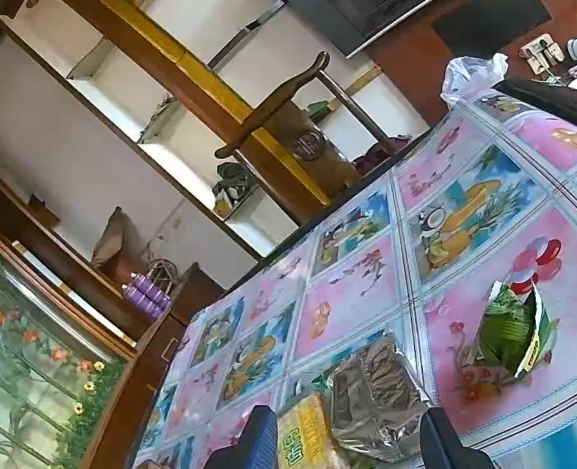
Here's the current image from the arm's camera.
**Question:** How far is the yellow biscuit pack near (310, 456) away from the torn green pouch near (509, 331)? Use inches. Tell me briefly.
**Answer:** Straight line: 5.9 inches.

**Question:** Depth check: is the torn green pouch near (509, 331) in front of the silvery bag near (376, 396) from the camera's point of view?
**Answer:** Yes.

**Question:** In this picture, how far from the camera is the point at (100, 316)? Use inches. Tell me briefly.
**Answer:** 64.0 inches.

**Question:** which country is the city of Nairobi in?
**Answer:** Nairobi is in Kenya.

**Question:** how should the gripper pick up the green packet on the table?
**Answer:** Gently, pinching its sides

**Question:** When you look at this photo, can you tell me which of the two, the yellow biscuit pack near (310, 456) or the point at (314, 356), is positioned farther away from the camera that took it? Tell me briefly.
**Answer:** The point at (314, 356) is further away.

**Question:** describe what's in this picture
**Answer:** A tilted view of a table with a patterned plastic cloth and a few packets on it, with a wooden chair and shelves behind.

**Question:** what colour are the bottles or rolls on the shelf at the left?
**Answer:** Purple

